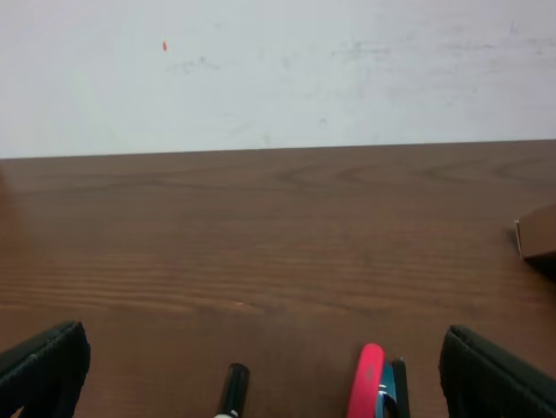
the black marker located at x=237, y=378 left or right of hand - Left.
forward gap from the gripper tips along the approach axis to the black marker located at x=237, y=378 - 0.109 metres.
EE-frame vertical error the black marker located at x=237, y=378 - Down by 0.144 metres.
